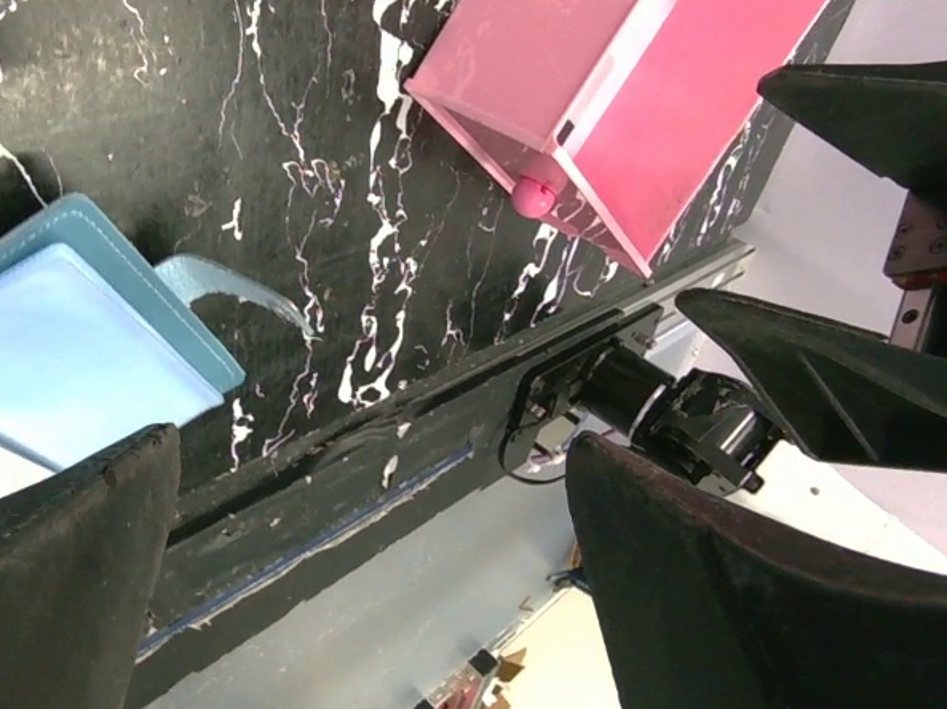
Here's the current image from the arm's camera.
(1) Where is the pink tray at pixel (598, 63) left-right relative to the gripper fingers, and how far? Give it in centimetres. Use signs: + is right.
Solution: 7.5
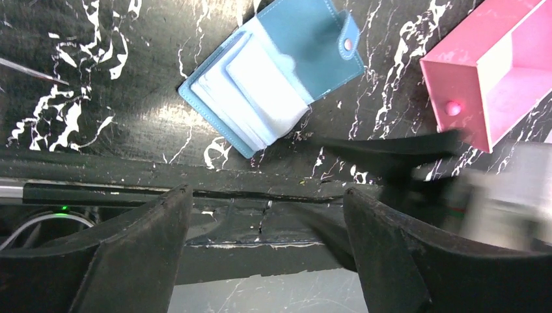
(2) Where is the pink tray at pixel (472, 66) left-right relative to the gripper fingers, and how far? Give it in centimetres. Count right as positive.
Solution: 22.6
